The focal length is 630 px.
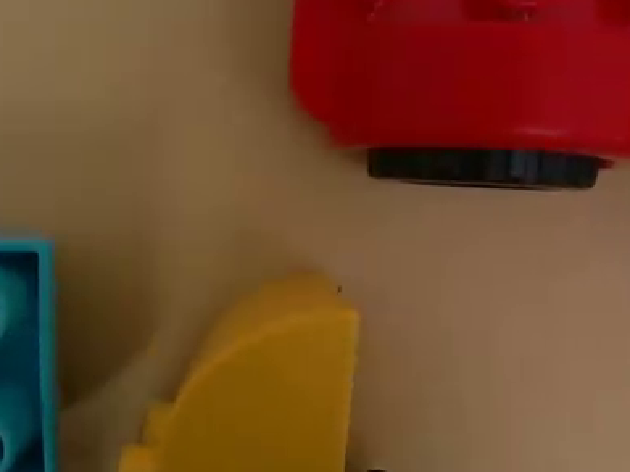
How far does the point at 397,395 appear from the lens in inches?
3.84

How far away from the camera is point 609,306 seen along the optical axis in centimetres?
9.9

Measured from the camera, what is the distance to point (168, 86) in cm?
9.2

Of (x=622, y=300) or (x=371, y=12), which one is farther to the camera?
(x=622, y=300)

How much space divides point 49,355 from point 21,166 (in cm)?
3.1

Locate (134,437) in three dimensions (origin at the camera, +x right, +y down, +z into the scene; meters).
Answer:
(-0.028, 0.032, 0.094)

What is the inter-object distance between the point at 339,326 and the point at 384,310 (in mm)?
31

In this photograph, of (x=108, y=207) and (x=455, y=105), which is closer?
(x=455, y=105)

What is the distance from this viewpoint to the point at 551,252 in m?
0.098

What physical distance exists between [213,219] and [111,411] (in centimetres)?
3.4

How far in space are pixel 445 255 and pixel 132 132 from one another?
0.050 metres

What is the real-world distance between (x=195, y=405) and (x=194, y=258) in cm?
3.2

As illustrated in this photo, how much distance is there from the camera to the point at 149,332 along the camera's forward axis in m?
0.094

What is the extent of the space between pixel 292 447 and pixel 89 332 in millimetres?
42

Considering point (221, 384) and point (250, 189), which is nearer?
point (221, 384)

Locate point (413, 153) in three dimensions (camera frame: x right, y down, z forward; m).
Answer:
(0.011, -0.010, 0.077)

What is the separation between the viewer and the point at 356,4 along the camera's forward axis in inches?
2.87

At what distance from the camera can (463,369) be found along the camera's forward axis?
0.098 m

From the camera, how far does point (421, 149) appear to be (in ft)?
0.249

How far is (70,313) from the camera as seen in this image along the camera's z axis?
3.64 inches

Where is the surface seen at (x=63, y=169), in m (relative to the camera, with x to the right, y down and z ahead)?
(-0.037, -0.010, 0.091)
